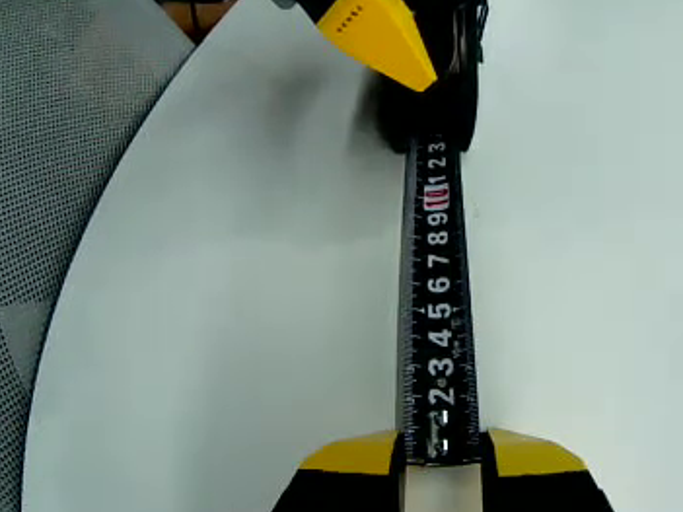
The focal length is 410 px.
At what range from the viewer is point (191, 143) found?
0.812 feet

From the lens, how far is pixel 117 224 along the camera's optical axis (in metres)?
0.228

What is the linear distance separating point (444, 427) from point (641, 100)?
0.207 metres

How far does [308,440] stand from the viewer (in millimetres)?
137

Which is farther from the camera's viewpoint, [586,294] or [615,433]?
[586,294]

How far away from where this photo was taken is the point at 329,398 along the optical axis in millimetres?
144

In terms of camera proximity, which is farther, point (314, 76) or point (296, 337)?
point (314, 76)

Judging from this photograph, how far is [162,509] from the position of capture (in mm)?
136

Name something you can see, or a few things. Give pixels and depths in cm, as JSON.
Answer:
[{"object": "black tape measure case", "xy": [440, 36], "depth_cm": 14.5}]

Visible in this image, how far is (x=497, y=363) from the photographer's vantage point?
0.437 feet

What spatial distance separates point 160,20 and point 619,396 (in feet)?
1.406

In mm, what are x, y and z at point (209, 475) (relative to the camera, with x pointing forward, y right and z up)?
(139, -56, -84)

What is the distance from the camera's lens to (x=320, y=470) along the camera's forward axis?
0.284ft

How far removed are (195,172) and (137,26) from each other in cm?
19.3

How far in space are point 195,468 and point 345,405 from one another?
0.069m

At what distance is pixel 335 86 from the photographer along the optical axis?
239mm

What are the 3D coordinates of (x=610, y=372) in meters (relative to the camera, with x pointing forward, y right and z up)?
(0.118, 0.092, -0.043)
